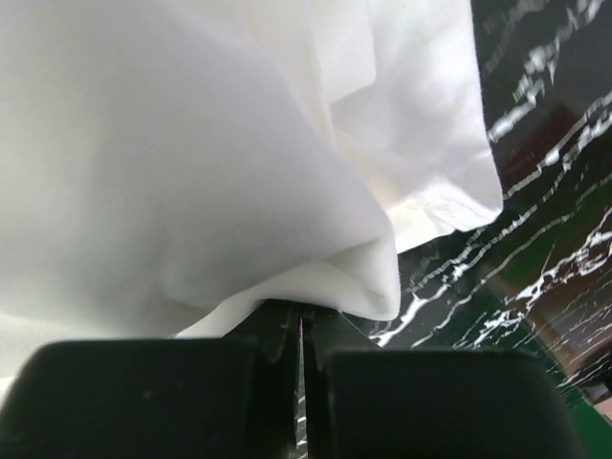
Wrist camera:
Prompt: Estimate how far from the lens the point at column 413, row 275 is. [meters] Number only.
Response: 0.184

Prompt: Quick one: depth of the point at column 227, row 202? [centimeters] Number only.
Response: 10.2

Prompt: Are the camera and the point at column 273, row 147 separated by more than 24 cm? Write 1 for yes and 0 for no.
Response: 0

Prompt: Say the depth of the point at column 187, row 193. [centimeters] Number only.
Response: 9.9

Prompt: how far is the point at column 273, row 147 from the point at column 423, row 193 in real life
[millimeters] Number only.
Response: 54

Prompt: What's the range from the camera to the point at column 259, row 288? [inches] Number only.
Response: 4.5

